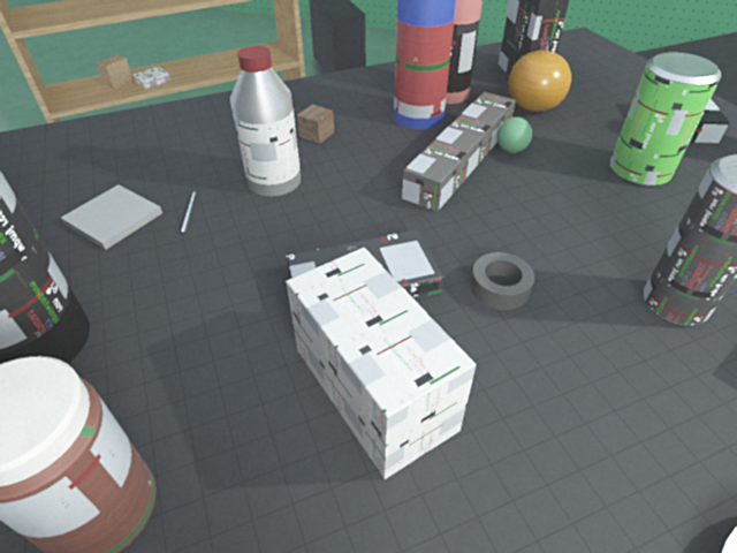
Relative to the camera, point 4,452 sits at a depth of 22.6 centimetres.
Depth-wise, of the cube @ 316,123 and point 455,431, the nearer is point 455,431.
From the camera's viewpoint, the farther of the box @ 456,152 and point 370,437 is the box @ 456,152.
Along the viewing axis, point 661,289 lies beyond point 71,392 by 17.4 centimetres.
From the lens, point 336,89 is about 73.7 centimetres away.
The distance between the lens and point 705,67 is 49.8 centimetres.
